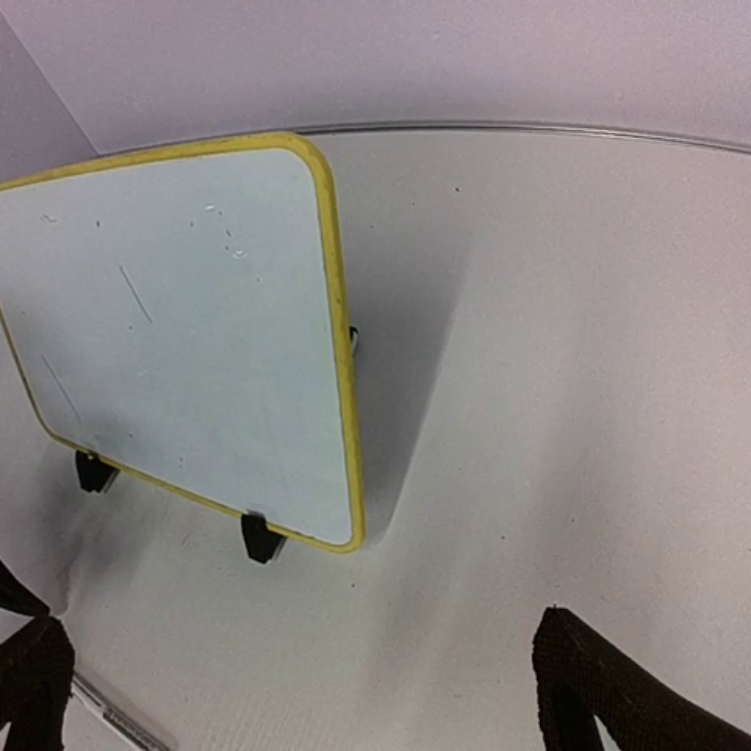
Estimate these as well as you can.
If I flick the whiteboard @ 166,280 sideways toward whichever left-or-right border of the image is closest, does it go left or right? left
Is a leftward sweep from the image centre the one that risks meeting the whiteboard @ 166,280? yes
